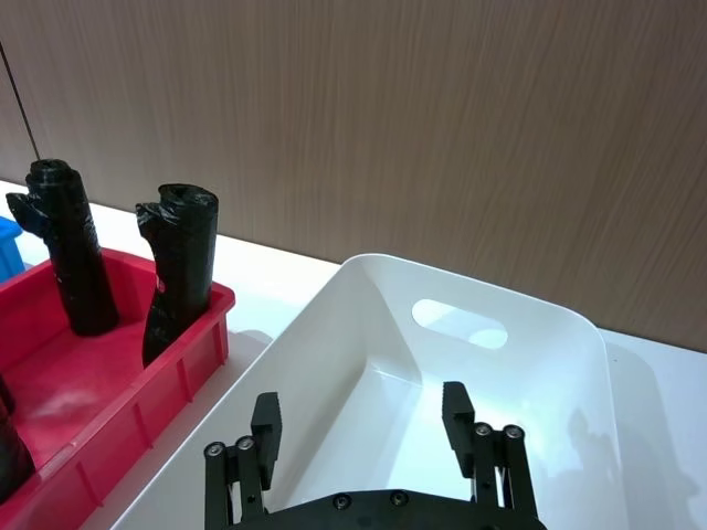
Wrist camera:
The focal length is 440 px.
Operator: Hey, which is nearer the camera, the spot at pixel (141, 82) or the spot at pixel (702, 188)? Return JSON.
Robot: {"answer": "spot at pixel (702, 188)"}
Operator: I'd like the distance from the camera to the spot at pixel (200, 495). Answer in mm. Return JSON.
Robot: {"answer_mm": 212}
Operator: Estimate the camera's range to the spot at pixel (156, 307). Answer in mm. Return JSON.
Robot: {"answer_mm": 344}
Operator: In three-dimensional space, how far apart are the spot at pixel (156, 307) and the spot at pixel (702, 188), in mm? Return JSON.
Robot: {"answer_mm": 481}
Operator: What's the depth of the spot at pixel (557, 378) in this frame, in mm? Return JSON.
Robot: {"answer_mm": 328}
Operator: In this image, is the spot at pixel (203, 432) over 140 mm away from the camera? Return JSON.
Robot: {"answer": true}
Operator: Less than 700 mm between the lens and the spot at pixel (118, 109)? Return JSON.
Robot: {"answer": true}
